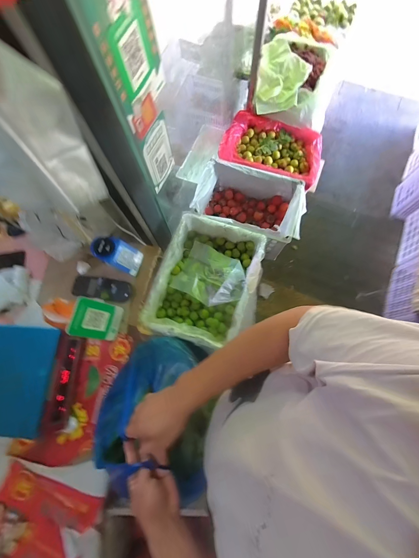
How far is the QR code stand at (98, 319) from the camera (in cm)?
74.1
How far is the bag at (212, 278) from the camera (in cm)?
93.9
